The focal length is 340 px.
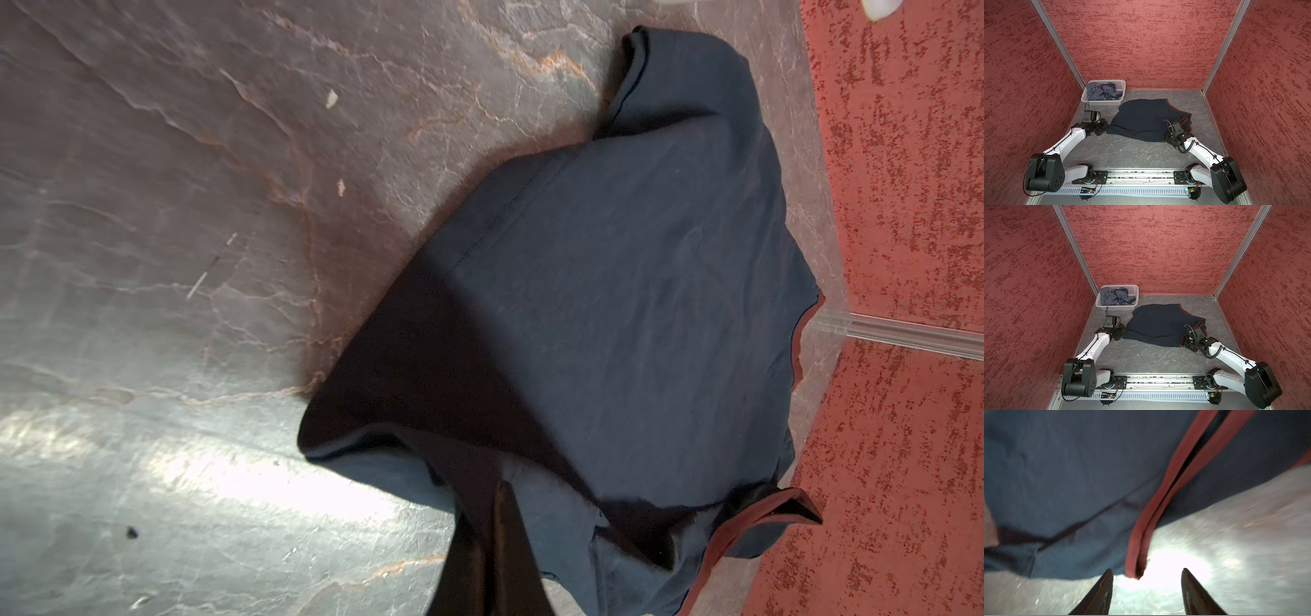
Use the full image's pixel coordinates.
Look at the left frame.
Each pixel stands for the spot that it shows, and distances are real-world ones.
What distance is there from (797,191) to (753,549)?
0.446m

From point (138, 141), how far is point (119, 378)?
0.227 feet

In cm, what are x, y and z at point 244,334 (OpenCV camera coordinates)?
(-9.0, 1.0, 12.7)

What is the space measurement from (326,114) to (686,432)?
35.8cm

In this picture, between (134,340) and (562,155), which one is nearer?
(134,340)

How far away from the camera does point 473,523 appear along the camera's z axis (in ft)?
0.250

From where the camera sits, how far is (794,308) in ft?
1.339

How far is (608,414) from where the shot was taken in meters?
0.247

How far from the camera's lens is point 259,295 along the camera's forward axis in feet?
0.418

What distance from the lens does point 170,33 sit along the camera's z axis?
103mm

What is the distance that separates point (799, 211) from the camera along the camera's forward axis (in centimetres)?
41.9

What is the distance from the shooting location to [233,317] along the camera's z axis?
0.407 feet

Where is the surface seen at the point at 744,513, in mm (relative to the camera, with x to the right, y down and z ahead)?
(305, 230, 410)

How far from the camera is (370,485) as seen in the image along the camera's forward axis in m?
0.165

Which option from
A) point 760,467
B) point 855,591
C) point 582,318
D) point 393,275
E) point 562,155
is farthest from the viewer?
point 855,591

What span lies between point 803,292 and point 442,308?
46.1cm

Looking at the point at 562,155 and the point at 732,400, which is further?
the point at 732,400
